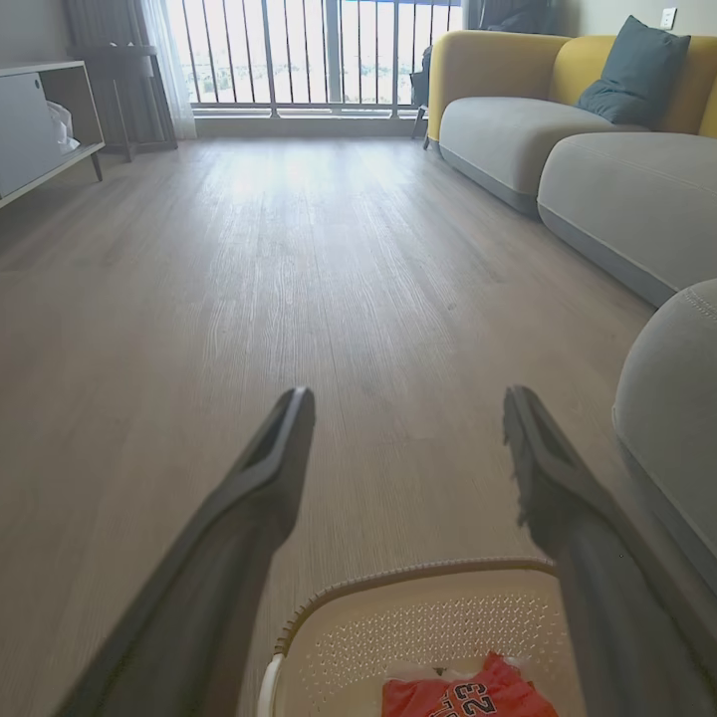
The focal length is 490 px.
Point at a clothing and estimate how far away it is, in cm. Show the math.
Pixel: (436, 693)
Opposite edges: (384, 684), (531, 684)
Apparent size = 531 − 384 = 147 px
True size ≈ 14.3 cm
Distance = focal length × true size ÷ apparent size = 490 × 14.3 ÷ 147 = 47.7 cm
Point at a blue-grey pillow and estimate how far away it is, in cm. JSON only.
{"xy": [626, 98], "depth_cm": 161.3}
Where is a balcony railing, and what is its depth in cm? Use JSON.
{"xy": [277, 53], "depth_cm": 286.4}
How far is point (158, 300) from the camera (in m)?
1.17
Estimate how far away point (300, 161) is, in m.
2.39
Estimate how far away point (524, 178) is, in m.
1.67
